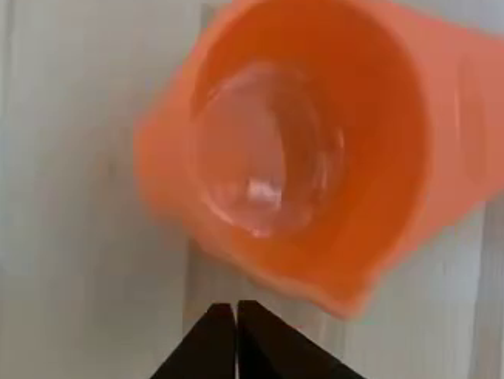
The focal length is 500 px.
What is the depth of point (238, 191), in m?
0.119
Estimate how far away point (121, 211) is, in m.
0.117
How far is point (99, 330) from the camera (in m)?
0.118
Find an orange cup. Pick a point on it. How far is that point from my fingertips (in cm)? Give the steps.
Where the fingertips would meet: at (233, 325), depth ≈ 11.0 cm
Orange cup: at (353, 115), depth ≈ 11.6 cm
Forward = object depth - fingertip depth = 11.6 - 11.0 = 0.6 cm
Right of the fingertips ≈ 2.8 cm
Down from the fingertips ≈ -4.7 cm
Straight-line distance = √(forward² + right² + down²) = √(0.6² + 2.8² + (-4.7)²) = 5.5 cm
